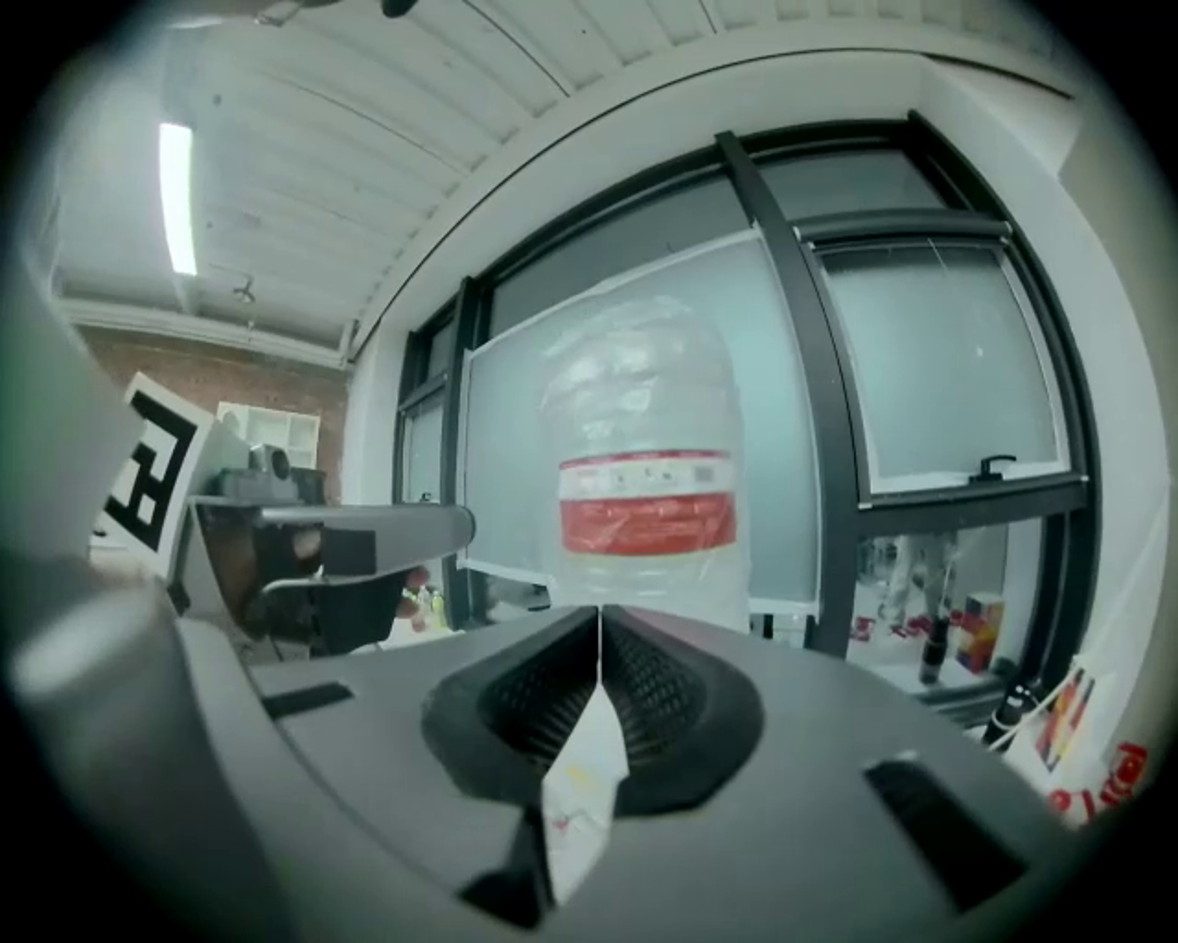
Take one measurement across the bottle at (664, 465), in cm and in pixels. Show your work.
Actual span ≈ 20.7 cm
Endpoints: (549, 465), (740, 465)
Span in the image = 740 - 549 = 191 px
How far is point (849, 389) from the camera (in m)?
0.522
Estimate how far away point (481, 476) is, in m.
1.374
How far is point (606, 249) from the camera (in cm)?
112.7
